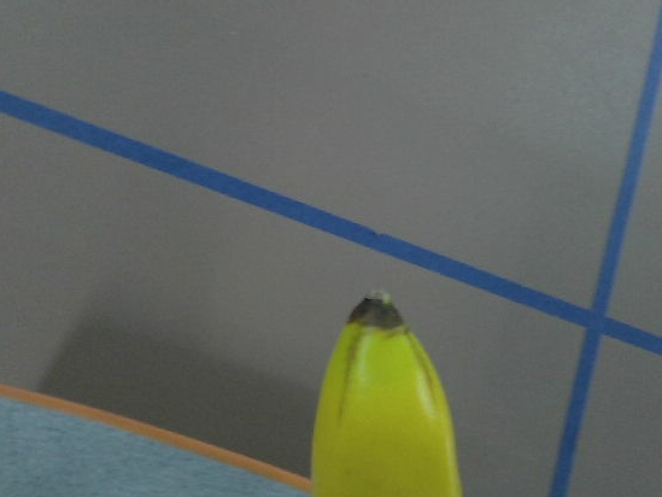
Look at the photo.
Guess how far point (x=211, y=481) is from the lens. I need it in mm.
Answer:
212 millimeters.
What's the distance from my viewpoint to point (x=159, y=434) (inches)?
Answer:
8.1 inches.
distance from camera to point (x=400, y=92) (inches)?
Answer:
11.9 inches.
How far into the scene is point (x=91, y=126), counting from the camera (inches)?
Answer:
10.7 inches.
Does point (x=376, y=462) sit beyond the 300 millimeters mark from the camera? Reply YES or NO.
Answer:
NO.
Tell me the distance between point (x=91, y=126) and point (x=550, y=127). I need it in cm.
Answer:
24.4 centimeters.
